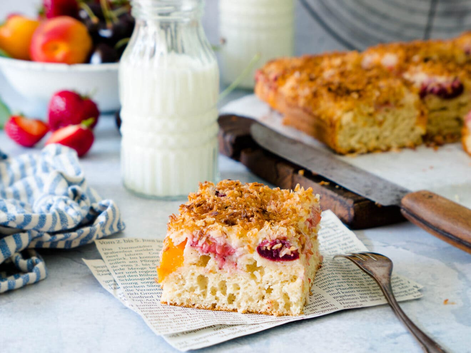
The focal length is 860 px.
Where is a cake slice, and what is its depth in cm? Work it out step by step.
Location: (242, 249)
Endpoints: (158, 265), (315, 235)
Span in the image = sqrt((315 - 158)^2 + (265 - 235)^2) = 160 px
Physical span ≈ 7.9 cm
Distance from the camera = focal length * physical span / span in the image = 860 * 7.9 / 160 = 42.5 cm
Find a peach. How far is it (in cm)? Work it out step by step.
Location: (60, 41)
Endpoints: (31, 43), (91, 39)
Span in the image = sqrt((91 - 31)^2 + (43 - 39)^2) = 60 px
Physical span ≈ 4.6 cm
Distance from the camera = focal length * physical span / span in the image = 860 * 4.6 / 60 = 65.9 cm
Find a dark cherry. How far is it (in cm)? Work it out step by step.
Location: (276, 251)
Endpoints: (257, 246), (298, 254)
Span in the image = sqrt((298 - 257)^2 + (254 - 246)^2) = 42 px
Physical span ≈ 2.1 cm
Distance from the camera = focal length * physical span / span in the image = 860 * 2.1 / 42 = 43.0 cm
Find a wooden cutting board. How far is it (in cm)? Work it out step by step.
Location: (297, 175)
Endpoints: (219, 132), (403, 220)
Span in the image = sqrt((403 - 219)^2 + (220 - 132)^2) = 204 px
Physical span ≈ 13.1 cm
Distance from the camera = focal length * physical span / span in the image = 860 * 13.1 / 204 = 55.2 cm
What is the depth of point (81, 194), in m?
0.504
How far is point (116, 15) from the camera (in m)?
0.684
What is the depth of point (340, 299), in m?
0.430
